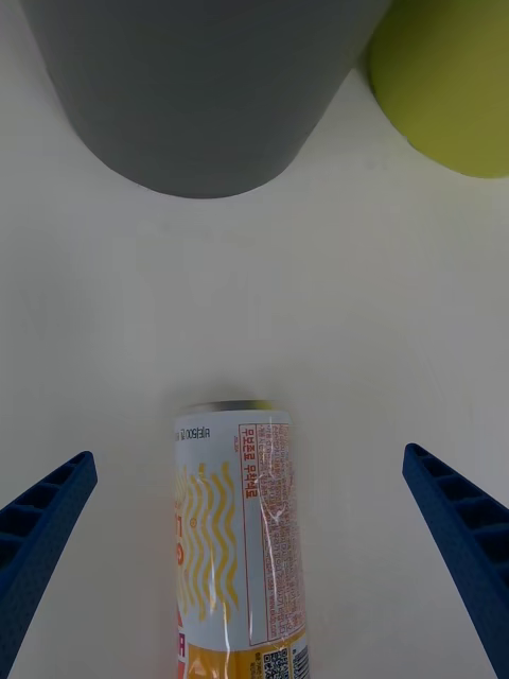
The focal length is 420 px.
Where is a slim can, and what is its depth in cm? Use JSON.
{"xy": [235, 541], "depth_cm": 15.3}
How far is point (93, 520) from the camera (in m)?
0.188
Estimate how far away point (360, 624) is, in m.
0.199
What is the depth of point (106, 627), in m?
0.178
